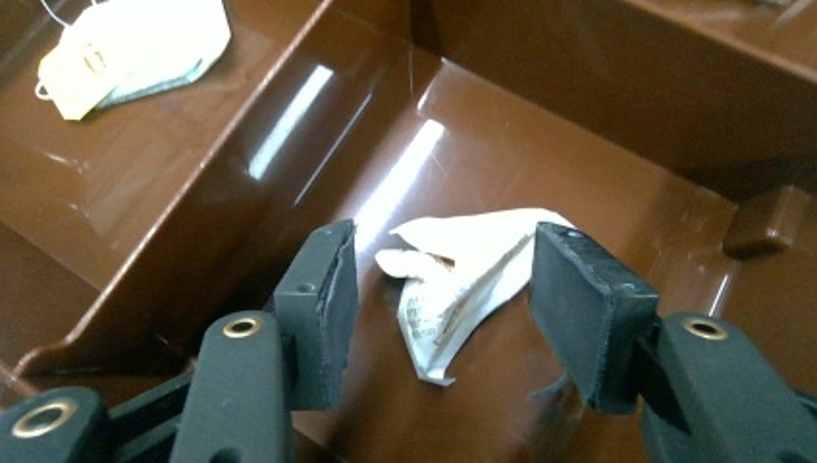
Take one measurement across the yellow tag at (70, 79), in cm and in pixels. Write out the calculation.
True size ≈ 2.3 cm
Opposite edges: (51, 98), (101, 52)
Apparent size = √((101 - 51)² + (98 - 52)²) = 68 px
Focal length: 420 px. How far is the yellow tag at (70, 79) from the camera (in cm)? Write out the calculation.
Depth = focal length · true size / apparent size = 420 · 2.3 / 68 = 14.2 cm
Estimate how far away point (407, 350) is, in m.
0.12
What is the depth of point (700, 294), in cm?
12.0
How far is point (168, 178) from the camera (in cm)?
13.4
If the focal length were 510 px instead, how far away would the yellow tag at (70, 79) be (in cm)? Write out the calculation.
Depth = focal length · true size / apparent size = 510 · 2.3 / 68 = 17.2 cm
